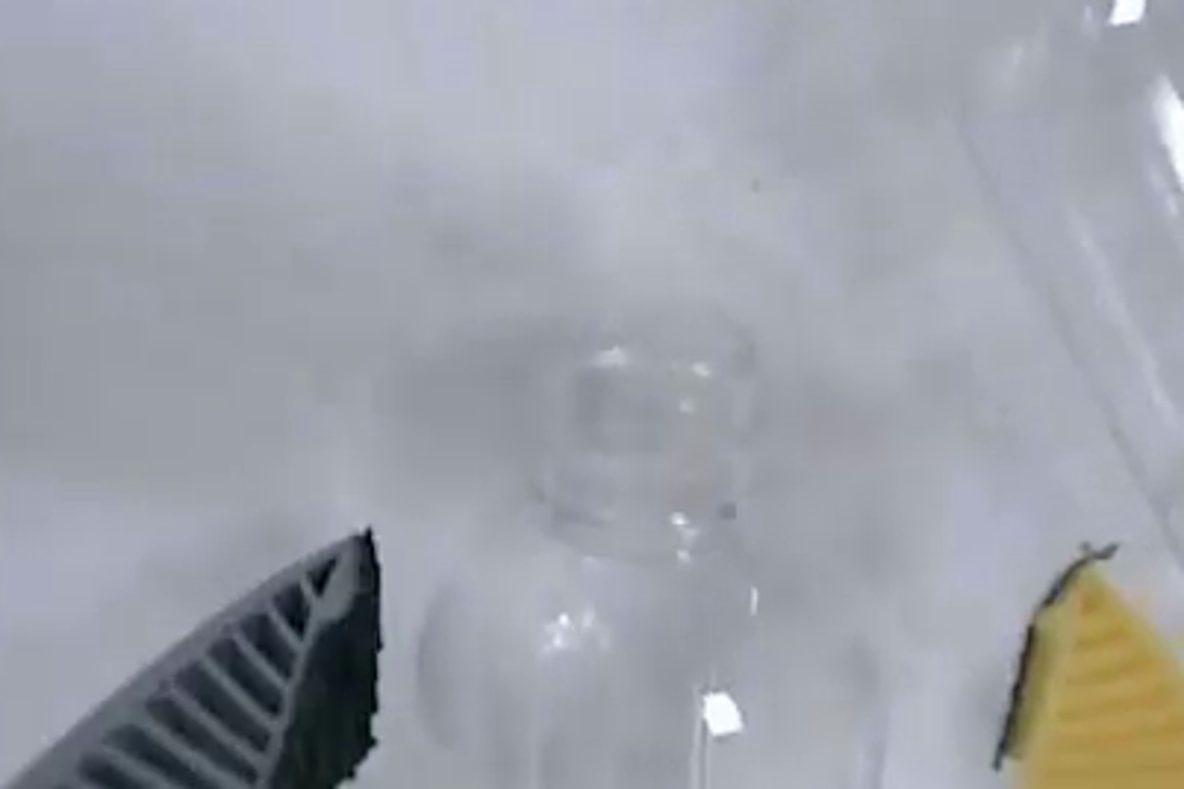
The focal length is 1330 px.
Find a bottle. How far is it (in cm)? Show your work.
Position in the image: (664, 731)
Endpoints: (448, 748), (864, 668)
Apparent span = √((864 − 448)² + (748 − 668)²) = 424 px
True span ≈ 4.7 cm
Depth = focal length × true span / apparent span = 1330 × 4.7 / 424 = 14.7 cm
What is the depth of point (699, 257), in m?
0.124
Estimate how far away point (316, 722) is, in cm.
10.7
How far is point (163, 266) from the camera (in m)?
0.124
